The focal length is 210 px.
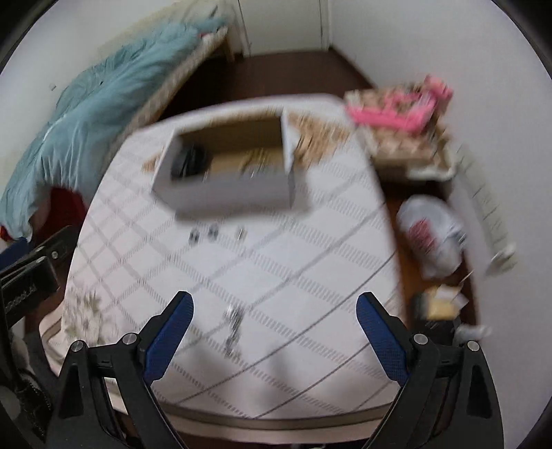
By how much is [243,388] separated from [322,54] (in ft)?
8.292

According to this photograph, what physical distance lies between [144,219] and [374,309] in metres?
0.345

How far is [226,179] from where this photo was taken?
0.750ft

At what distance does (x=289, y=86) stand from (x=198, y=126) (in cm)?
134.6

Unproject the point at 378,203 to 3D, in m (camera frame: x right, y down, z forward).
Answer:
(0.144, -0.043, 0.266)

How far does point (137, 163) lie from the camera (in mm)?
377

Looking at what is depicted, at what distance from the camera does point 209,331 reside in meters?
0.221

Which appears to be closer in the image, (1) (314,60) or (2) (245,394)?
(2) (245,394)

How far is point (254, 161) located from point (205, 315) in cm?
23.5

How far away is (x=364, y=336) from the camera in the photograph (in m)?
0.199

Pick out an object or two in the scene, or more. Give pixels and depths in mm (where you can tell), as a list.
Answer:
- worktop [276,276]: 242 mm
- chain [233,326]
- open box [228,193]: 256 mm

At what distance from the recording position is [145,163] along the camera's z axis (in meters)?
0.371

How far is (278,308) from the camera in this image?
0.740 ft

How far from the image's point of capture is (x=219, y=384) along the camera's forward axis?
0.630 ft

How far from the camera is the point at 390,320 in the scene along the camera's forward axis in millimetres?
78

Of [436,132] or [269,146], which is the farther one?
[436,132]

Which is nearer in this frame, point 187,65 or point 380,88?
point 187,65

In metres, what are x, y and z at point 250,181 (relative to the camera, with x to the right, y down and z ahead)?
(-0.027, -0.060, 0.237)
